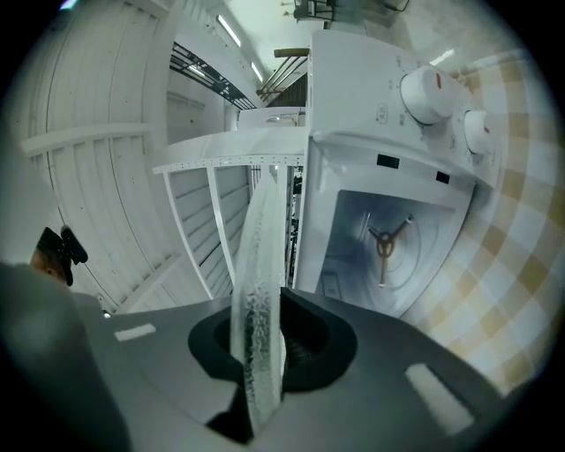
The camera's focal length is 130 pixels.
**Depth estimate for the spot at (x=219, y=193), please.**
77.9 centimetres

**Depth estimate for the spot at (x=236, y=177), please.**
103.5 centimetres

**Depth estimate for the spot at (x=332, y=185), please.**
11.6 centimetres

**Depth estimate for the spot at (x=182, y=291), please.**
204.2 centimetres

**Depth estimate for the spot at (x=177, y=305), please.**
189.7 centimetres

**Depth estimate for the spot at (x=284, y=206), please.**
73.1 centimetres

